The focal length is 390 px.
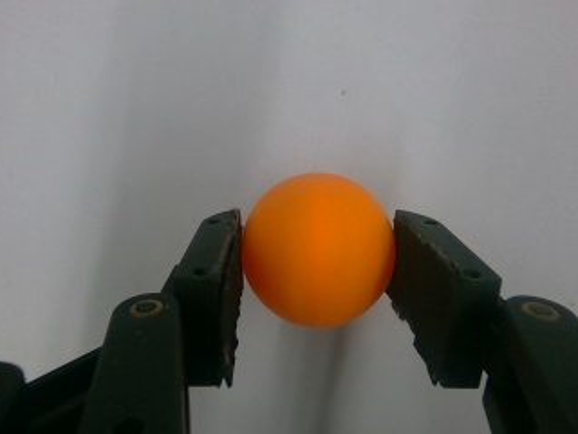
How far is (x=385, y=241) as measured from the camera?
9.1 centimetres

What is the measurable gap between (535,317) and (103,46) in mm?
181

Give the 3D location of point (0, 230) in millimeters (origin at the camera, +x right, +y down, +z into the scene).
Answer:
(-128, 6, 172)

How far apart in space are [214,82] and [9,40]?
0.326 ft

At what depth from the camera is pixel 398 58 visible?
0.148 metres

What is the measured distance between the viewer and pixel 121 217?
16.3 cm

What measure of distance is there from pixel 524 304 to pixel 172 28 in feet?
0.523

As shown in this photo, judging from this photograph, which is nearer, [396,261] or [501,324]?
[501,324]

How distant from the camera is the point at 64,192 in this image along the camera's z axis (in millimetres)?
167

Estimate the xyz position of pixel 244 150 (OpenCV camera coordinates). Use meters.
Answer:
(-0.018, -0.026, 0.156)

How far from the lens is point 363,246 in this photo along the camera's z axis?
8.6 centimetres

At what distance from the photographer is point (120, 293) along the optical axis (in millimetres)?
163

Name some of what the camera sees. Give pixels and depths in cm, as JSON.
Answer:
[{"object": "small orange ball", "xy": [316, 246], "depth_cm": 8.4}]

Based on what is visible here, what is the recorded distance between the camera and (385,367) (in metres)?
0.146

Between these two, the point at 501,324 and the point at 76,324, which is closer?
the point at 501,324

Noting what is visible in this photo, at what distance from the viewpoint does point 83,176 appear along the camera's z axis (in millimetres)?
166

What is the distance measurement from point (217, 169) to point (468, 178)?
0.312ft

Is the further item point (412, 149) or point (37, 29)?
point (37, 29)
